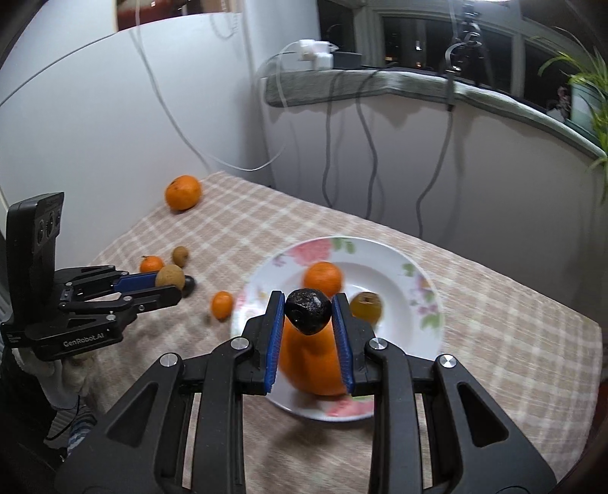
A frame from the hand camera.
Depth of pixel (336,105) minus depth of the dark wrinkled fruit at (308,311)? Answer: 296 millimeters
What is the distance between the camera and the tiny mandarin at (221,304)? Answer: 214 millimeters
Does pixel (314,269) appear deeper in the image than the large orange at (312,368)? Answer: yes
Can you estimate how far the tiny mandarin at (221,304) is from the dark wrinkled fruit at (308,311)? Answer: 137 millimeters
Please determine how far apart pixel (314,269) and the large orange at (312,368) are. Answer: 98 millimeters
